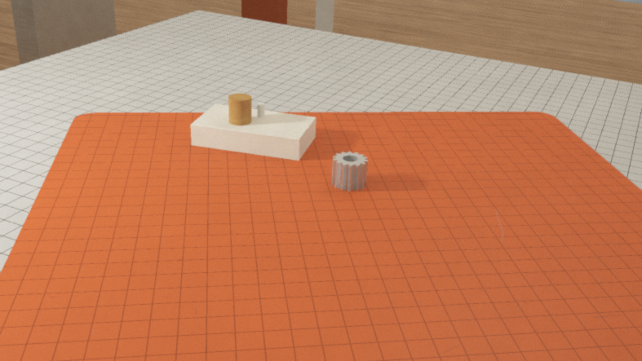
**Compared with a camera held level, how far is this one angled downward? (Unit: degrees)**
26

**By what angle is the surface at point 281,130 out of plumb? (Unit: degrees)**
90

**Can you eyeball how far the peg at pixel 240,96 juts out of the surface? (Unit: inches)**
0.8

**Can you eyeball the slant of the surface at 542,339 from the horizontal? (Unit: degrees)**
0

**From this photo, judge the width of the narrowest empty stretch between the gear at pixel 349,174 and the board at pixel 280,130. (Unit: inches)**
1.6

